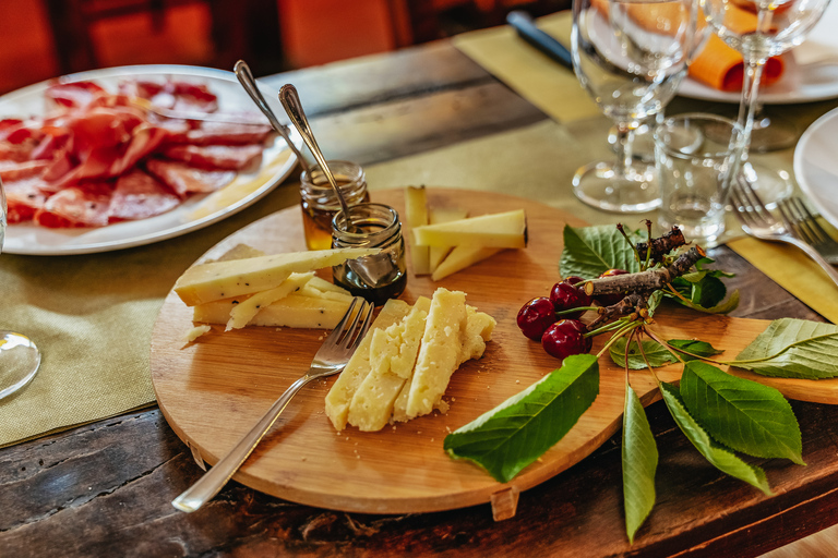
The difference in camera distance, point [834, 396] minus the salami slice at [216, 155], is -21.7 centimetres.
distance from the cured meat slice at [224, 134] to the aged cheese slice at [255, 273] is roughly 22.5 centimetres
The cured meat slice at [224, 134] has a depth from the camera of 80.1 centimetres.
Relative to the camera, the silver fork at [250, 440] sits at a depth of 54.3 centimetres.
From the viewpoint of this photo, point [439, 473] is 53.3 centimetres away.
